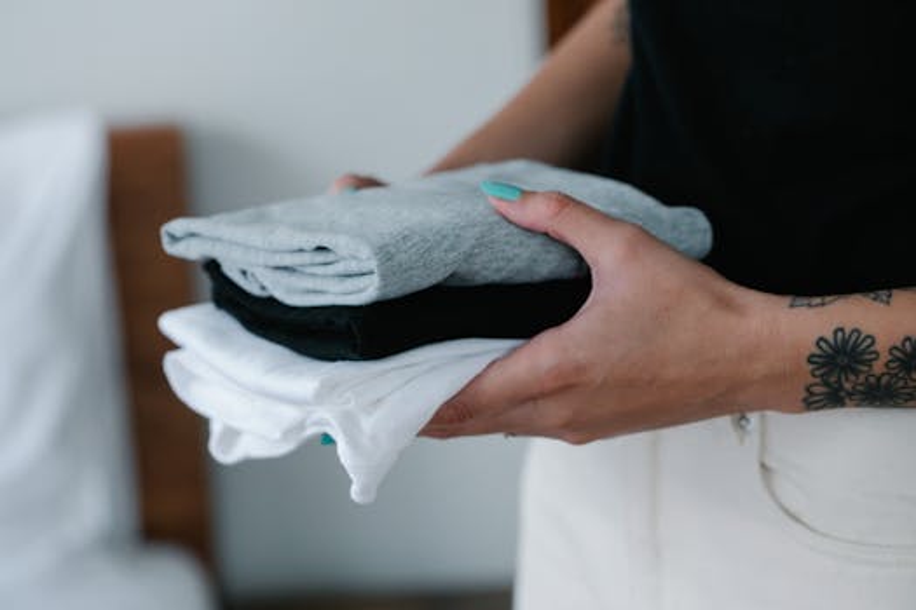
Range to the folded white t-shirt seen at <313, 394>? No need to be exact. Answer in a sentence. The estimated depth of the folded white t-shirt seen at <313, 394> from the camera is 70 cm.
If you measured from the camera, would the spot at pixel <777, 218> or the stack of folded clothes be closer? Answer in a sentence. Of the spot at pixel <777, 218> and the stack of folded clothes, nearest the camera position is the stack of folded clothes.
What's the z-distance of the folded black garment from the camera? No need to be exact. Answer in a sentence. Looking through the camera, the folded black garment is about 71 cm away.
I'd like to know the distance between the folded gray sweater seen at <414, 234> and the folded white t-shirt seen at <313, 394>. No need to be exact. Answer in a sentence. From the folded gray sweater seen at <414, 234> to the folded white t-shirt seen at <313, 394> it is 9 cm.
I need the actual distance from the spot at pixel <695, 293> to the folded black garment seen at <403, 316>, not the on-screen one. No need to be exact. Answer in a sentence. In the real scene, the spot at pixel <695, 293> and the folded black garment seen at <403, 316> are separated by 14 cm, point to point.
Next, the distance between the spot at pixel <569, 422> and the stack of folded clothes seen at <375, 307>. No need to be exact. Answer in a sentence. The spot at pixel <569, 422> and the stack of folded clothes seen at <375, 307> are 11 cm apart.
